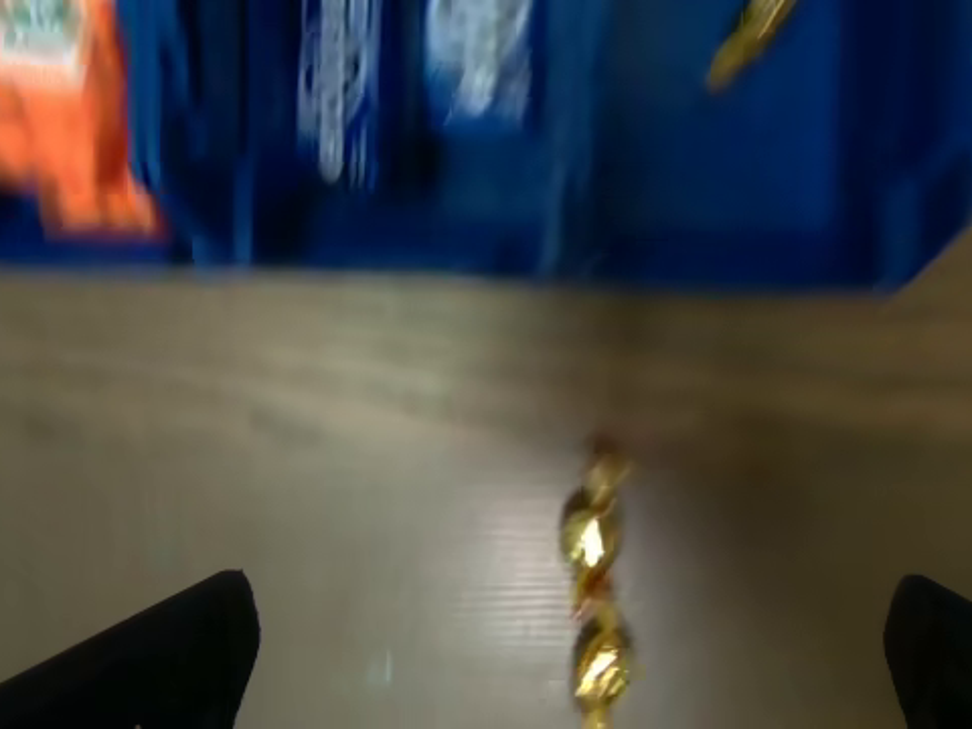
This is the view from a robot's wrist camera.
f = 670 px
In normalised coordinates running from -1 at the left edge to +1 at the right edge, is the blue tray at x=744, y=233's horizontal coordinate negative or positive? positive
Scanning the photo from its left edge to its right, does the centre come before or after the blue tray at x=744, y=233? before
For a person standing where the camera is and facing the same way, which hand, right or left, is farther from the orange candy at x=45, y=92? right
Which side edge of the image is the orange candy at x=45, y=92 close to, right or left? left
